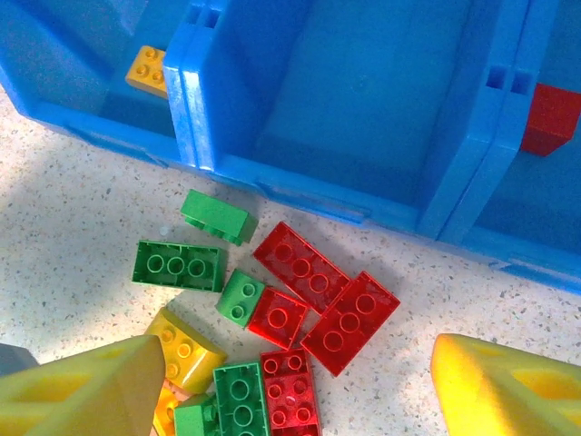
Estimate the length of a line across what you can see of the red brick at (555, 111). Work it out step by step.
Real size ≈ 4.4 cm
Edges: (544, 155), (561, 88)
Size in pixels = √((561 - 544)² + (155 - 88)²) = 69 px
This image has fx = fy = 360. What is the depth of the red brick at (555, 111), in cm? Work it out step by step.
Distance from the camera = focal length · real size / size in pixels = 360 · 4.4 / 69 = 23.0 cm
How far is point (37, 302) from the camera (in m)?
0.290
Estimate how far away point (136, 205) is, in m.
0.294
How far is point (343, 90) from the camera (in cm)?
28.3
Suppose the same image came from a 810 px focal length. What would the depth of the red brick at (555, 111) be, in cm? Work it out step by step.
Distance from the camera = focal length · real size / size in pixels = 810 · 4.4 / 69 = 51.7 cm
